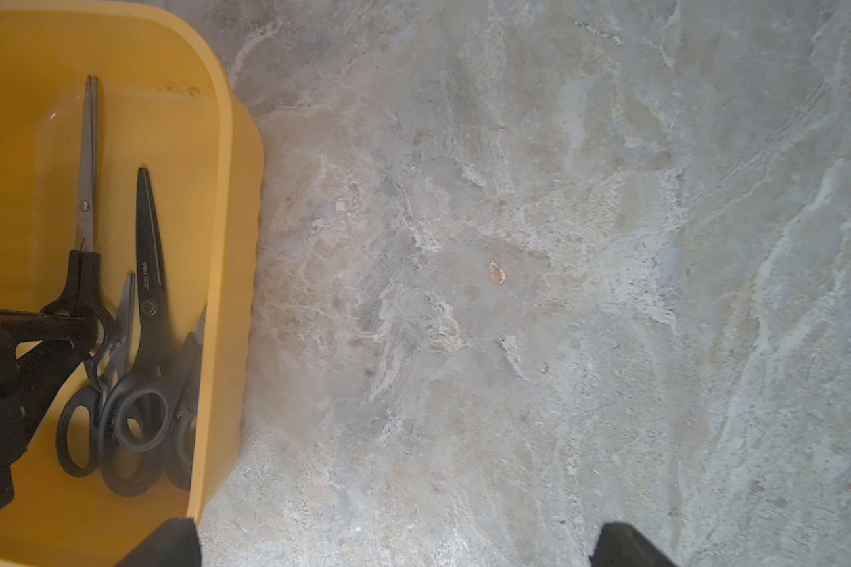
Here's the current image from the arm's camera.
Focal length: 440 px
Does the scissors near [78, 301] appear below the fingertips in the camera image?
no
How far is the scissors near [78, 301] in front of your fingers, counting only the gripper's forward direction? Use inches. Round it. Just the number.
7
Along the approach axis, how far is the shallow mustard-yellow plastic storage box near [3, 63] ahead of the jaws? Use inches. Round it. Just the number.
8
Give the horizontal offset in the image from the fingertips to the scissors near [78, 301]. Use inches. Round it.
7 left
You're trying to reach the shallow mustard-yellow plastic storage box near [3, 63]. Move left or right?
left
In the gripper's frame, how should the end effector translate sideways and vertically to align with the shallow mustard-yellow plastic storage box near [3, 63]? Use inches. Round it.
8 left, 3 up
